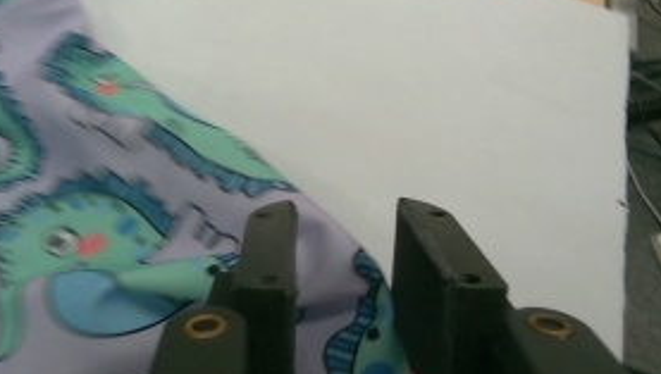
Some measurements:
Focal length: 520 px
> The point at <48, 227> to the point at <542, 315>, how far (millimetres)? Format: JSON
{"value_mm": 138}
> The point at <585, 341> to the point at <108, 282>, how far (millimetres)? Format: JSON
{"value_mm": 111}
> The point at <459, 13> to the point at <581, 201>, how far (millimetres)? Format: JSON
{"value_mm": 107}
> Which lies at the greater depth: the point at <48, 227> or the point at <585, 341>? Format: JSON
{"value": "point at <48, 227>"}
> Need the closer of the point at <266, 117> and the point at <542, 315> to the camera. Format: JSON
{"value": "point at <542, 315>"}
> Between the point at <581, 201> and the point at <108, 282>, which is nearer the lens? Format: JSON
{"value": "point at <108, 282>"}
